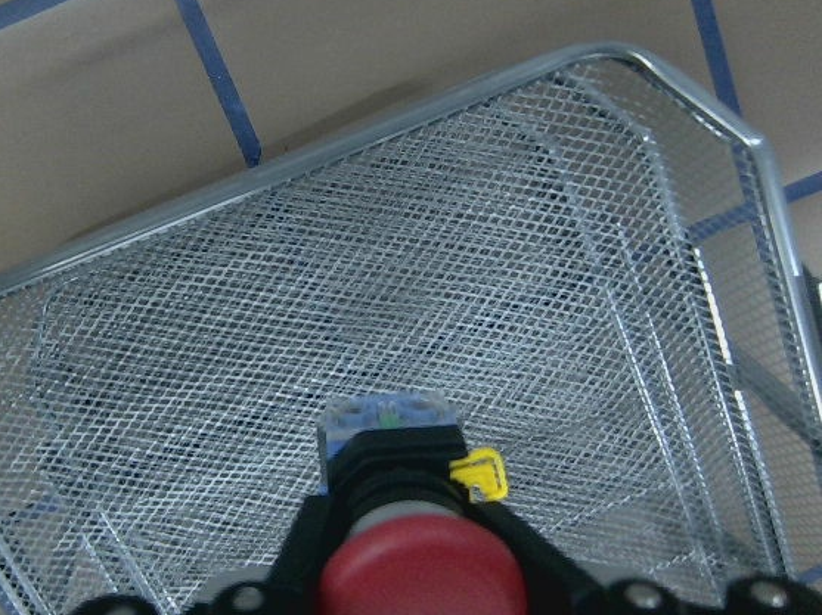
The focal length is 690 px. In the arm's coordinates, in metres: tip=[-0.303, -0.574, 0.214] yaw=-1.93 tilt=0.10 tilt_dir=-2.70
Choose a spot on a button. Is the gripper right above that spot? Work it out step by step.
Button: at (422, 580)
Where the gripper would land: (403, 531)
Gap right in the picture ≈ -0.001 m
Gap up in the picture ≈ 0.010 m (as if seen from straight overhead; perspective puts the point's pixel below the landing spot)
Picture right, in the arm's axes = (cos(yaw), sin(yaw)) = (cos(-1.93), sin(-1.93)) = (-0.352, -0.936)
Picture up, in the arm's axes = (-sin(yaw), cos(yaw)) = (0.936, -0.352)
Move = gap right * picture right + gap up * picture up = -0.001 * (-0.352, -0.936) + 0.010 * (0.936, -0.352) = (0.010, -0.003) m
Goal = tip + move = (-0.303, -0.574) + (0.010, -0.003) = (-0.293, -0.577) m
Length of the move = sqrt(0.010^2 + (-0.003)^2) = 0.010 m
Lined up (within 0.02 m)? 0.010 < 0.02, so yes
